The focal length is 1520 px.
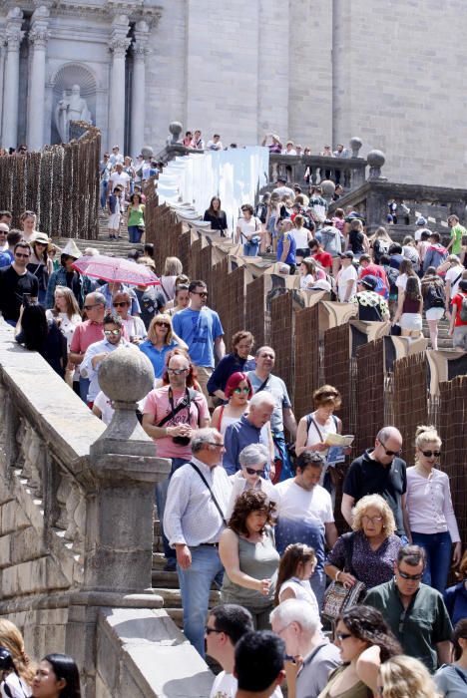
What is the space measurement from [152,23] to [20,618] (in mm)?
34122

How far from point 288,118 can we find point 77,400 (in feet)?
116

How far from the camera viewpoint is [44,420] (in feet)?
34.2

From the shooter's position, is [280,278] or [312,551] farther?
[280,278]

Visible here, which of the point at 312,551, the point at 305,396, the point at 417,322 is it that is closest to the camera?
the point at 312,551

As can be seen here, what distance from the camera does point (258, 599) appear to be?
9328 mm

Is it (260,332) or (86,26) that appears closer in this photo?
(260,332)

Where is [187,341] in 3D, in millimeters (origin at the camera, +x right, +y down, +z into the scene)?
(-458, -74, 15055)

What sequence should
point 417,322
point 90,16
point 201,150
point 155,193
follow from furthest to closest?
point 90,16 → point 201,150 → point 155,193 → point 417,322

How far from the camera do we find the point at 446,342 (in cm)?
1945

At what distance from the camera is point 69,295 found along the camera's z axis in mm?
14789

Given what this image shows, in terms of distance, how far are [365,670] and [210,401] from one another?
7726mm

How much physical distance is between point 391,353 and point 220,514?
3375 millimetres

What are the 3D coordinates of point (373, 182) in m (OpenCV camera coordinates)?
(2.77, -3.29, 30.16)

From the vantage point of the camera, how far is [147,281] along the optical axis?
1669 centimetres

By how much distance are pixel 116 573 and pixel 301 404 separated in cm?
548

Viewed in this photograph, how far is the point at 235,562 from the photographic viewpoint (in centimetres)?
929

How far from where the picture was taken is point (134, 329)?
15227 mm

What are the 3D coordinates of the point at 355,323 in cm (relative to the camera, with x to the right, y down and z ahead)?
(111, -23, 1381)

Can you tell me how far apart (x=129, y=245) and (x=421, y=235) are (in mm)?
4954

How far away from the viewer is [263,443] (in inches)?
468

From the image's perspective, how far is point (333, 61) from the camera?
4641cm

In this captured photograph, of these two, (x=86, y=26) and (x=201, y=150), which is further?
(x=86, y=26)
